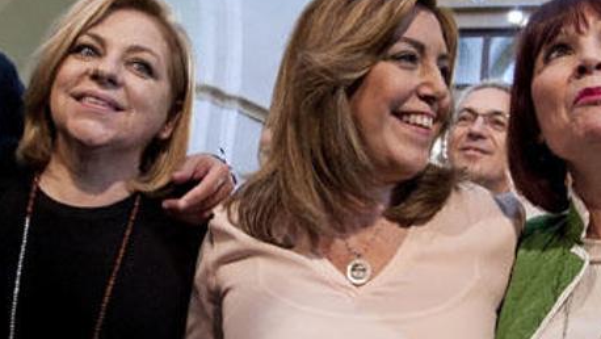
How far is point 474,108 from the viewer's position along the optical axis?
3.84 m

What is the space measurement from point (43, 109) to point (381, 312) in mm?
959

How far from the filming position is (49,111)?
6.64 ft

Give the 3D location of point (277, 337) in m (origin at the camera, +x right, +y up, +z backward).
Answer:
(-0.05, -0.33, -1.64)

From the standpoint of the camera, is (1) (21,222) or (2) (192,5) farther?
(2) (192,5)

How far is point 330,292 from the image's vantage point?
171cm

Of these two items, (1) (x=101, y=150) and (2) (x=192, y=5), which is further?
(2) (x=192, y=5)

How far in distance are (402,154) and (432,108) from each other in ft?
0.43

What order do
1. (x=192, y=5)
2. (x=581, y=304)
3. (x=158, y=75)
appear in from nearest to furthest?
1. (x=581, y=304)
2. (x=158, y=75)
3. (x=192, y=5)

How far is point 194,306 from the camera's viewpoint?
1.92m

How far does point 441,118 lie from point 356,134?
8.5 inches

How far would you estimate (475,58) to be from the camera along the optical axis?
13.6 m

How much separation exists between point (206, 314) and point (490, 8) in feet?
39.5

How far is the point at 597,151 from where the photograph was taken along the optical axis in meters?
1.73

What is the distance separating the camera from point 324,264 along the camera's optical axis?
177 centimetres

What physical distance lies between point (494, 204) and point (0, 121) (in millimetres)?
1271

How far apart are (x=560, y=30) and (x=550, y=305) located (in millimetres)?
588

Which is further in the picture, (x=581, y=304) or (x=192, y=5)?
(x=192, y=5)

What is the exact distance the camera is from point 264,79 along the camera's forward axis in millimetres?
10173

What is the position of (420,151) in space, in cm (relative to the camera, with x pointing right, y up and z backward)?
(27, 4, -189)

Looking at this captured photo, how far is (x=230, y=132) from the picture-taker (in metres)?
9.34

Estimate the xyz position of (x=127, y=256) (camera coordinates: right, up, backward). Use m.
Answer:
(-0.39, -0.20, -1.88)

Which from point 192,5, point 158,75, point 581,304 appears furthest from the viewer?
point 192,5
